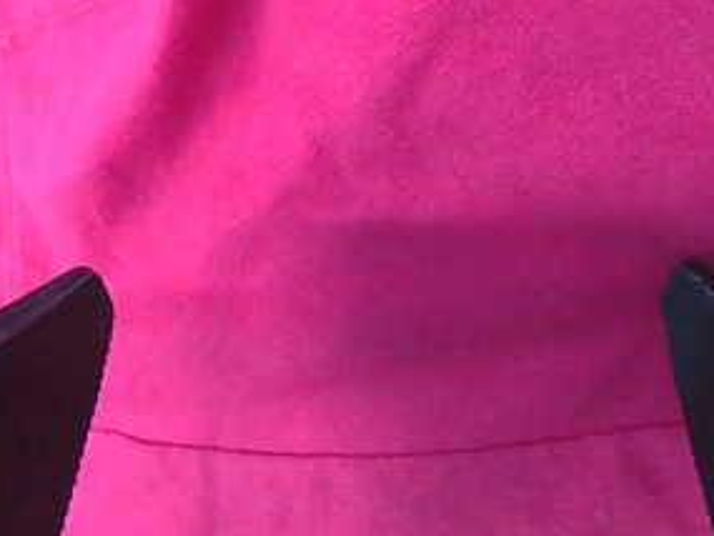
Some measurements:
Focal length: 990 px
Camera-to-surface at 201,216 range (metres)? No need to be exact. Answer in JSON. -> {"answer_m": 0.19}
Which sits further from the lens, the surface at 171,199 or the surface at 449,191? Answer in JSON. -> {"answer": "surface at 171,199"}
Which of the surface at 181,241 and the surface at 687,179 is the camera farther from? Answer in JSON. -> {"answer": "surface at 181,241"}
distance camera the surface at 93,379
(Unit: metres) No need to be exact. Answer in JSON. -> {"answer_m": 0.15}
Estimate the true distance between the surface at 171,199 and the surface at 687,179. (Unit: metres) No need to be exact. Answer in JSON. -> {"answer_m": 0.10}
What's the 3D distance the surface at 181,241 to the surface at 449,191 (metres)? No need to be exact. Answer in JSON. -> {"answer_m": 0.06}
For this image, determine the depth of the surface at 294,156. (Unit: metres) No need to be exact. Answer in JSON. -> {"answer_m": 0.17}
